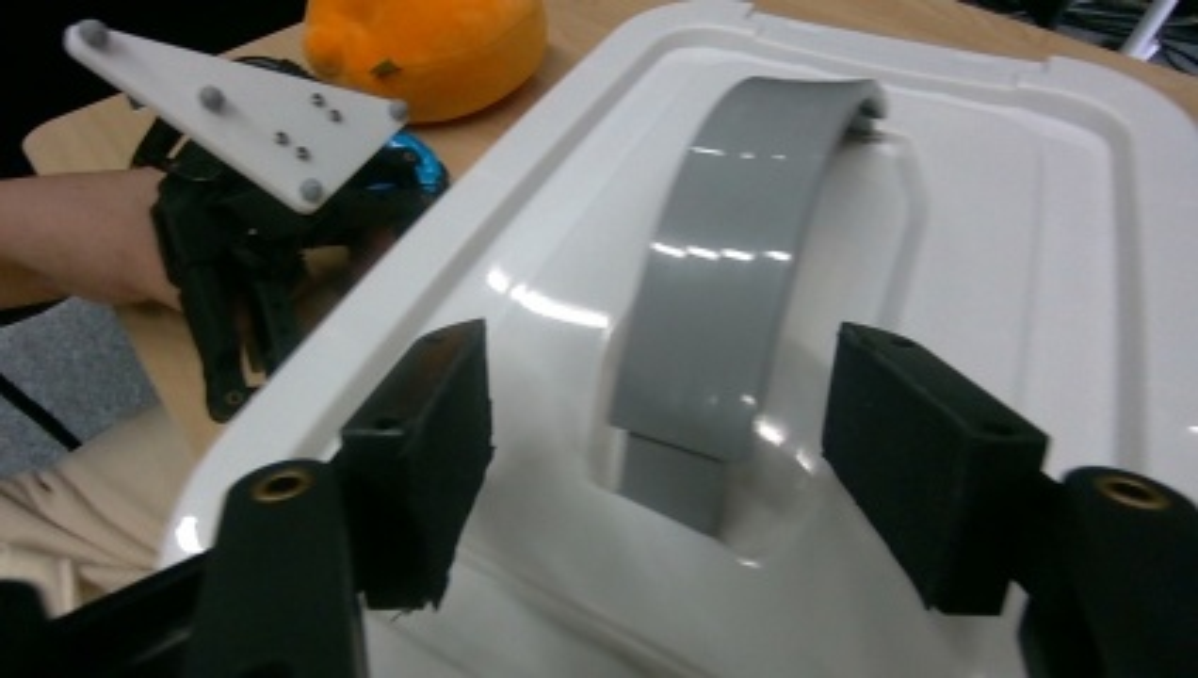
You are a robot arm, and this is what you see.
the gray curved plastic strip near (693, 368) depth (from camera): 10.0 cm.
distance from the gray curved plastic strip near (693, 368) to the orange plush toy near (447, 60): 31.1 cm.
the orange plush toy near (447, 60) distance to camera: 34.7 cm.
